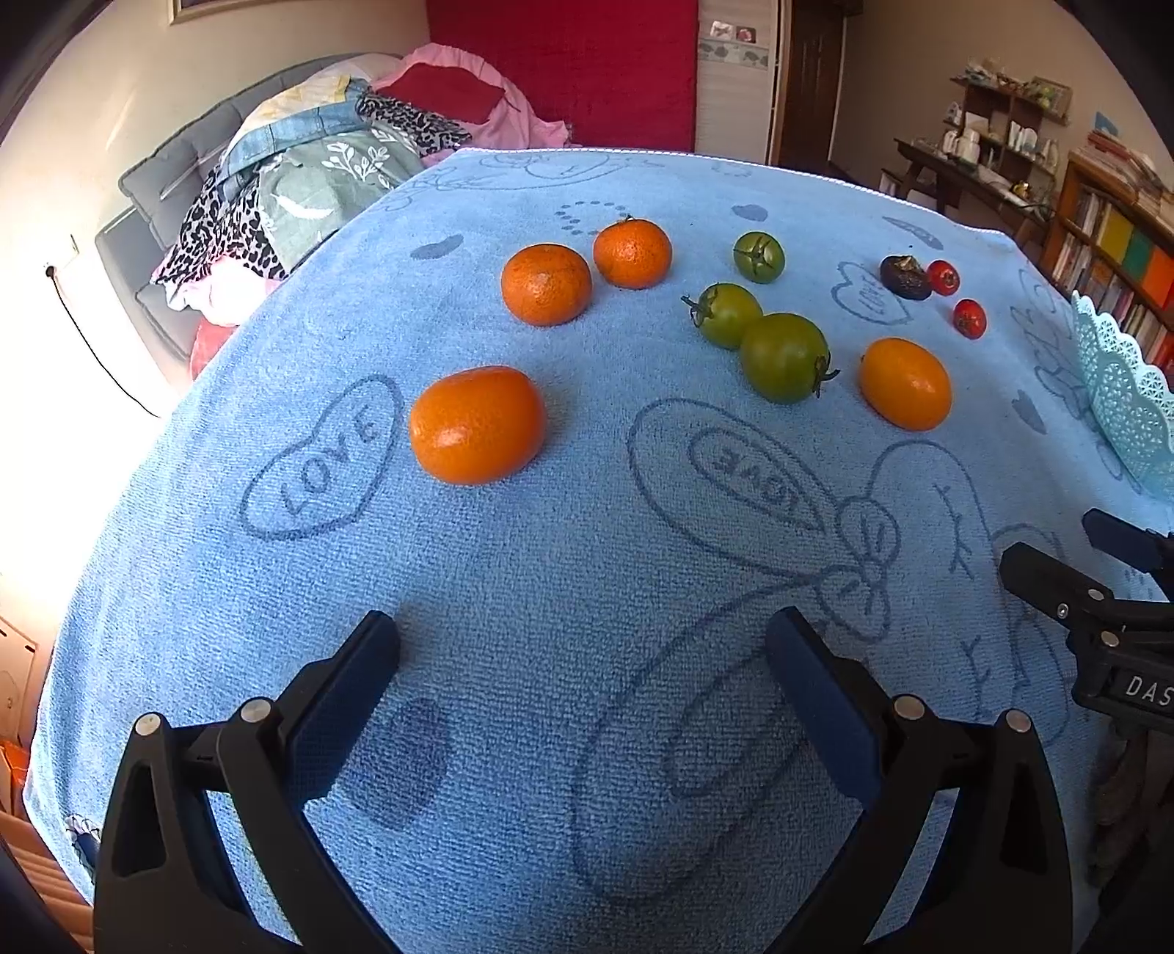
Q: To grasp the orange fruit at (475,425), what opening width is needed?
A. 4.0 centimetres
B. 0.9 centimetres
C. 1.9 centimetres
A: A.
Q: i need the depth for the green fruit at (784,352)
A. 6.6 centimetres
B. 14.5 centimetres
A: B.
